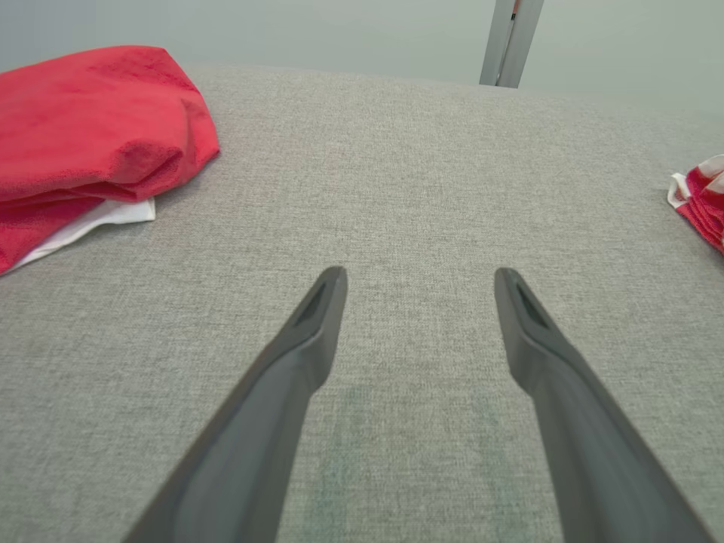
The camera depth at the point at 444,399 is 138mm.
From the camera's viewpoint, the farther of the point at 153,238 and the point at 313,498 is the point at 153,238.
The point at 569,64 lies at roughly 587mm from the camera.
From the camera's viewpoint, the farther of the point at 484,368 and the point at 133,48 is the point at 133,48.
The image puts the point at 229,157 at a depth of 234mm.
